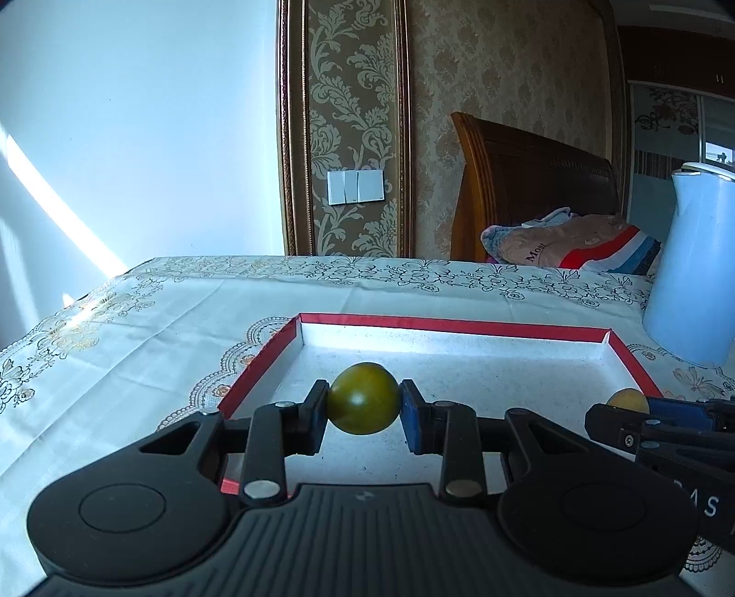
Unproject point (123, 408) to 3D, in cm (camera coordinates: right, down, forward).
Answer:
(-21.1, 9.1, 23.9)

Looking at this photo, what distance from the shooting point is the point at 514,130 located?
3.965ft

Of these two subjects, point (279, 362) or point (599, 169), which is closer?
point (279, 362)

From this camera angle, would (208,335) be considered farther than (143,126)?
No

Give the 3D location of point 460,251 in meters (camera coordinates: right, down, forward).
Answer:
(0.353, -0.196, 1.204)

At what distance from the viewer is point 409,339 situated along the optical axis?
1.009 ft

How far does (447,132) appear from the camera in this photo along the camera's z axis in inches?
42.27

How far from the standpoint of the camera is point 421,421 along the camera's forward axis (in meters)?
0.11

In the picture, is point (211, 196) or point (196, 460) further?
point (211, 196)

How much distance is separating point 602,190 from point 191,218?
7.542 ft

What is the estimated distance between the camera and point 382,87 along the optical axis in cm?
83.8

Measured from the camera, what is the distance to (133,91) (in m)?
0.56

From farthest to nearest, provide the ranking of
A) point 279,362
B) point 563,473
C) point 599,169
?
point 599,169
point 279,362
point 563,473

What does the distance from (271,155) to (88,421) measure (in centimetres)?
72.2

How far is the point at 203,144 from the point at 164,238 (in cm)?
25.0

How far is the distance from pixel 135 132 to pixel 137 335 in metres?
0.58

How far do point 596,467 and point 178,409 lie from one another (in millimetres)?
283

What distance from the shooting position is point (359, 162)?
88.7 centimetres

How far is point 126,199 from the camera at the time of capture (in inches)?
25.76

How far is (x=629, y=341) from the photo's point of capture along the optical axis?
0.32 m

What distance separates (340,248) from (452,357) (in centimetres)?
69.1

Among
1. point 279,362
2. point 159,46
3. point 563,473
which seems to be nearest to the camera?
point 563,473

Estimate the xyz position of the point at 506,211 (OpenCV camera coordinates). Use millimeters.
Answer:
(527, -345, 1153)
